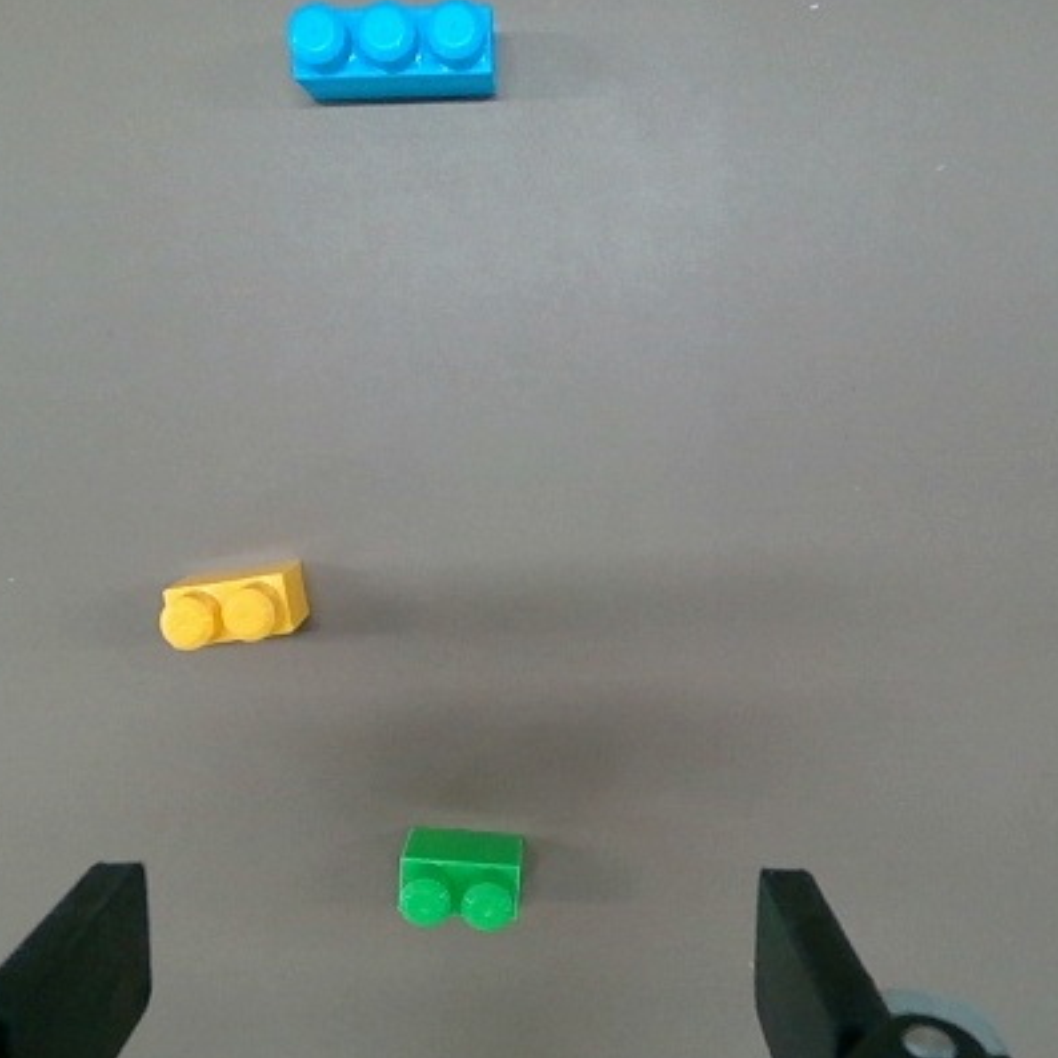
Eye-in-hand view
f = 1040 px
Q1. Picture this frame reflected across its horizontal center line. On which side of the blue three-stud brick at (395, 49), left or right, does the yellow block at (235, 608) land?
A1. left

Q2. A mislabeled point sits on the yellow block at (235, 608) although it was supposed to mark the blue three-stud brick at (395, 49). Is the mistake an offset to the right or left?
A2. left

